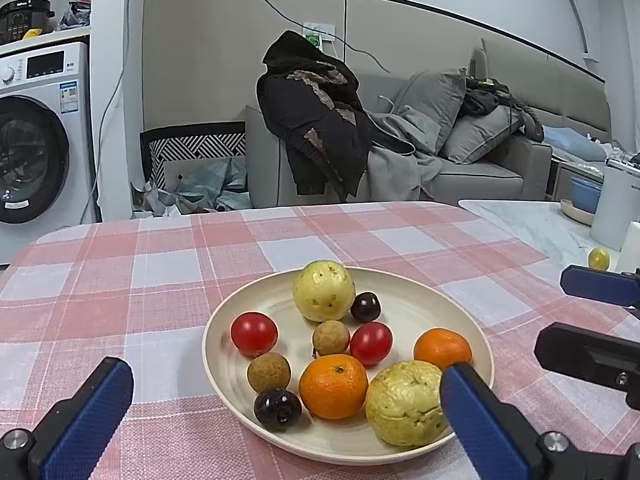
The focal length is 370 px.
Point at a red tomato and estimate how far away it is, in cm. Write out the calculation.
Position in the image: (253, 334)
Edges: (238, 349), (269, 318)
Apparent size = √((269 - 238)² + (349 - 318)²) = 44 px
True size ≈ 3.0 cm
Distance = focal length × true size / apparent size = 370 × 3.0 / 44 = 25.2 cm
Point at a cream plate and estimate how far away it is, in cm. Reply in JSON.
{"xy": [413, 307], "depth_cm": 29.8}
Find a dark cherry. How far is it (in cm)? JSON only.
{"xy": [277, 407], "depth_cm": 18.4}
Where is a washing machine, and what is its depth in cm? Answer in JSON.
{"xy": [17, 109], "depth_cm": 96.2}
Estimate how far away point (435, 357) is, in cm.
21.5
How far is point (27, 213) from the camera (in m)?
1.097
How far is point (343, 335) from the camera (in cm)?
24.3
